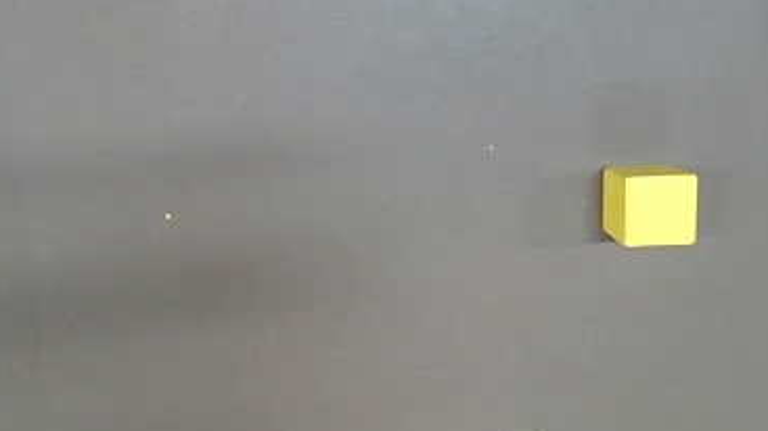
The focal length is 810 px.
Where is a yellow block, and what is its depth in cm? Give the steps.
Location: (645, 197)
Edges: (603, 206), (695, 206)
Span in the image = 695 - 603 = 92 px
Physical span ≈ 6.2 cm
Distance = focal length * physical span / span in the image = 810 * 6.2 / 92 = 54.6 cm
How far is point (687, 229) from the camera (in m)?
0.554
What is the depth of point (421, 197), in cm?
60.6
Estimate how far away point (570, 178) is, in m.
0.602
